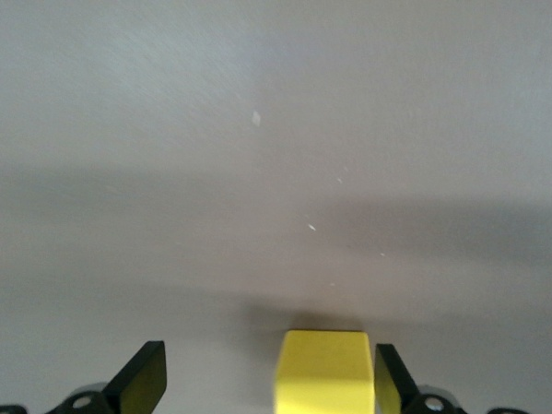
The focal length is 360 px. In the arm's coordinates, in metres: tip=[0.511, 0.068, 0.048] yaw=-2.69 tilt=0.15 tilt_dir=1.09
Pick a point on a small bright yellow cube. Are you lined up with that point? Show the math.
Small bright yellow cube: pixel (324, 382)
Going straight down, the gripper lands at: (288, 303)
Offset right in the image ≈ 0.024 m
Offset up in the image ≈ -0.016 m
Image right, in the arm's axes = (cos(yaw), sin(yaw)) = (cos(-2.69), sin(-2.69)) = (-0.900, -0.436)
Image up, in the arm's axes = (-sin(yaw), cos(yaw)) = (0.436, -0.900)
Move = offset right × image right + offset up × image up = 0.024 × (-0.900, -0.436) + (-0.016) × (0.436, -0.900) = (-0.029, 0.004) m
Target = tip + move = (0.511, 0.068) + (-0.029, 0.004) = (0.482, 0.072) m
Length of the move = √((-0.029)² + 0.004²) = 0.029 m
Lined up (within 0.02 m)? 0.029 ≥ 0.02, so no
